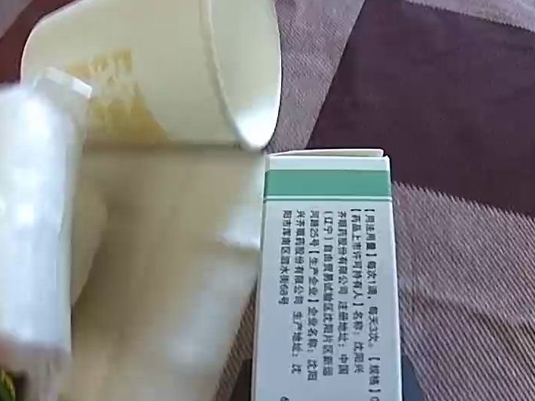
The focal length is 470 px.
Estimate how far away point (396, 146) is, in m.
0.162
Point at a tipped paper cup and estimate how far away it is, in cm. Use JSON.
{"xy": [178, 48], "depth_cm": 11.6}
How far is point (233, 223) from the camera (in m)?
0.152
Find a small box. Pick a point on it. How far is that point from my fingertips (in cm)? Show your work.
Where the fingertips would meet: pixel (330, 383), depth ≈ 12.9 cm
Small box: pixel (330, 336), depth ≈ 9.4 cm
Ahead = object depth - fingertip depth = 9.4 - 12.9 = -3.5 cm
Right of the fingertips ≈ 0.0 cm
Down from the fingertips ≈ -2.0 cm
Total distance = √(ahead² + right² + down²) = √((-3.5)² + 0.0² + (-2.0)²) = 4.0 cm
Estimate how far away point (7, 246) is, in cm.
8.2
